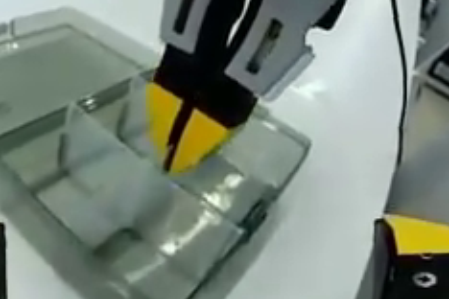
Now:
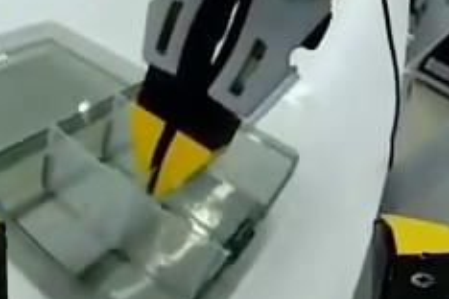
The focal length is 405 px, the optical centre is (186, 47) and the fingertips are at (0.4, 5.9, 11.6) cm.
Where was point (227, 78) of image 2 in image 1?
[244, 57]
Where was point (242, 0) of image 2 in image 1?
out of view
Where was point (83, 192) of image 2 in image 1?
[98, 172]
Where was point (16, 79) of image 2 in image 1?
[33, 62]
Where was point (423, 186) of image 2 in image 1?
[426, 186]
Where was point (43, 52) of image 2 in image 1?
[60, 37]
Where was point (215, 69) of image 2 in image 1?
[232, 48]
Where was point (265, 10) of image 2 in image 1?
out of view
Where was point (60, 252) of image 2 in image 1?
[76, 226]
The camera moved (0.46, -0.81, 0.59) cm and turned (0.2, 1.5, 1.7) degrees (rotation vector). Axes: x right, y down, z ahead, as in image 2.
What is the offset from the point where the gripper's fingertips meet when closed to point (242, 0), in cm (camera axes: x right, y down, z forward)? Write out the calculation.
Match in image 1: out of view, so can't triangulate
Estimated depth: about 18.2 cm
Right of the camera = (x - centre x) * depth / focal length = (242 - 186) * 18.2 / 405 = 2.5 cm
Down from the camera = (y - centre y) * depth / focal length = (0 - 47) * 18.2 / 405 = -2.1 cm
Offset = (right, down, depth) - fingertips = (2.5, -2.1, 18.2) - (0.4, 5.9, 11.6) = (2.1, -8.0, 6.6) cm
Is that point where the fingertips would close? no
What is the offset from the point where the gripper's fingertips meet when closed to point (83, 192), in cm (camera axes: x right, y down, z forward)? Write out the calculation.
Match in image 1: (98, 172)
Lens distortion: too large to triangulate
Estimated depth: about 20.6 cm
Right of the camera: about -5.6 cm
Down from the camera: about 7.9 cm
Offset = (right, down, depth) - fingertips = (-5.6, 7.9, 20.6) - (0.4, 5.9, 11.6) = (-6.0, 2.0, 9.0) cm
Is that point where the fingertips would close? no
